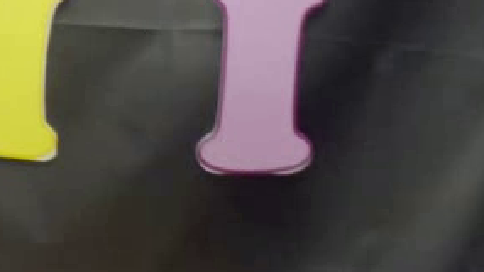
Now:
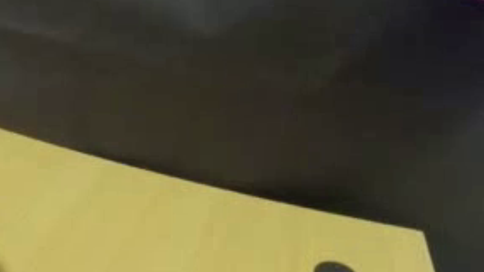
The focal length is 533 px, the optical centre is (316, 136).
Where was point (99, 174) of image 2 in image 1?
out of view
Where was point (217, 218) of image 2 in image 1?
out of view
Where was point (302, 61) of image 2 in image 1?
[130, 251]
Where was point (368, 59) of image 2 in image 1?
[185, 242]
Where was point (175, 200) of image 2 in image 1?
out of view
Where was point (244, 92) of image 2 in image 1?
out of view
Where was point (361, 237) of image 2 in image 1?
out of view
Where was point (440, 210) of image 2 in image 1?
out of view
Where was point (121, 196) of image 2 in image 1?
out of view
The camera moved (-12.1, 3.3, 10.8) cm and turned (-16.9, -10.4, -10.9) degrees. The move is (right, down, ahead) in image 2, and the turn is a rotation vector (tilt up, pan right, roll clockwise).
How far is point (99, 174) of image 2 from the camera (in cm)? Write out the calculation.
Same point in image 1: out of view, so can't triangulate
Depth ≈ 69.0 cm
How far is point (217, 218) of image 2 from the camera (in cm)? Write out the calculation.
Same point in image 1: out of view, so can't triangulate
Depth ≈ 66.3 cm
